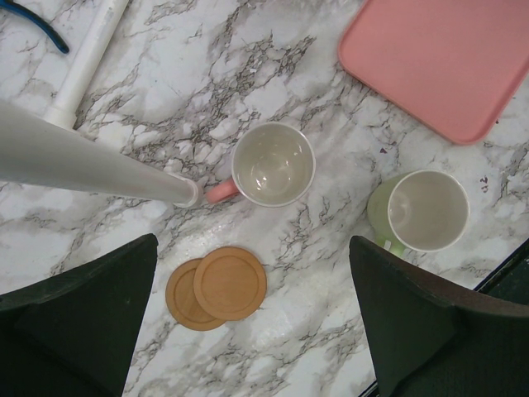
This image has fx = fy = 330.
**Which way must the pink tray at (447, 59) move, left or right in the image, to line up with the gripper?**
left

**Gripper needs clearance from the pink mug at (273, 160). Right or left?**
left

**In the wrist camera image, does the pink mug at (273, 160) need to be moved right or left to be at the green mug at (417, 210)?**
right

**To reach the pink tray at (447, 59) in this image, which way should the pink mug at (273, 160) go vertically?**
up

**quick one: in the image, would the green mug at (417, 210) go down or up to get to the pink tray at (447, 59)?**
up

